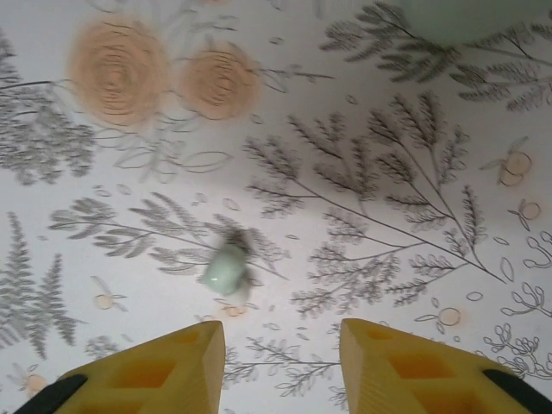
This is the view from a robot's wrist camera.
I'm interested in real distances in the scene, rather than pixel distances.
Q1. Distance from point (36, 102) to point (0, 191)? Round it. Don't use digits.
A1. Five centimetres

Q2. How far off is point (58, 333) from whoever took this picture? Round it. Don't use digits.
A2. Seventeen centimetres

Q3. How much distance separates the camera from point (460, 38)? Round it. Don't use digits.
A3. Twelve centimetres

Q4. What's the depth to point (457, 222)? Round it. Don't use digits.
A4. Fourteen centimetres

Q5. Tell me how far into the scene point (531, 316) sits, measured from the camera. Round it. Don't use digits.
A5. Fourteen centimetres

